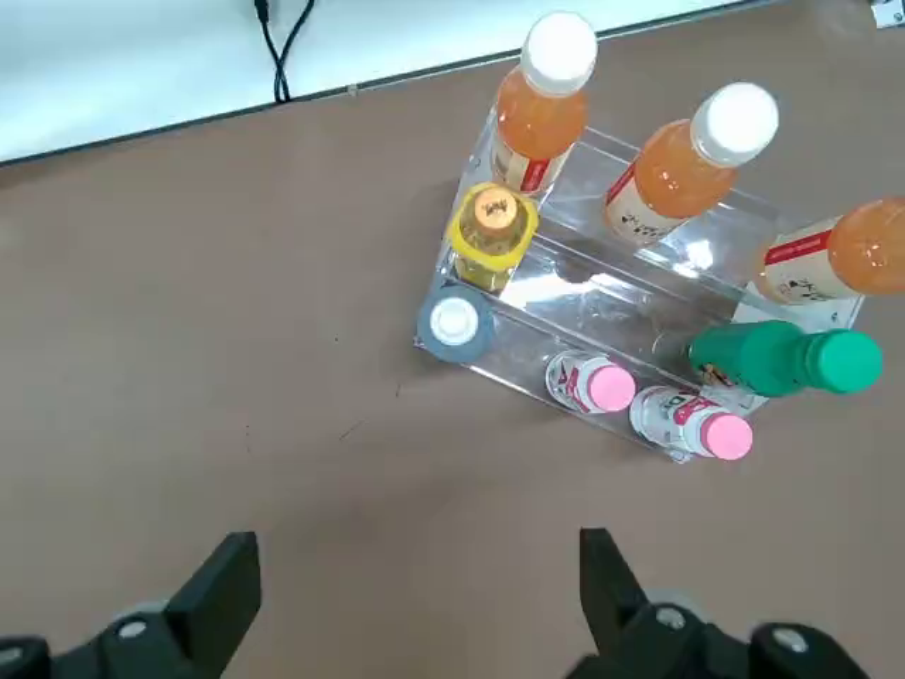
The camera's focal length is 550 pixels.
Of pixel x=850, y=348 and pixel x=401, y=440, pixel x=401, y=440 is lower.
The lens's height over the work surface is 67.4 cm.
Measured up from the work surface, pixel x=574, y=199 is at 19.4 cm.
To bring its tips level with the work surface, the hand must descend 51.8 cm.
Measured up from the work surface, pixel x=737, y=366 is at 19.9 cm.
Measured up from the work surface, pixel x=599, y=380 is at 19.8 cm.
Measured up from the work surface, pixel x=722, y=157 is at 37.5 cm.
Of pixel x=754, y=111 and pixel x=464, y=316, pixel x=464, y=316 is lower.
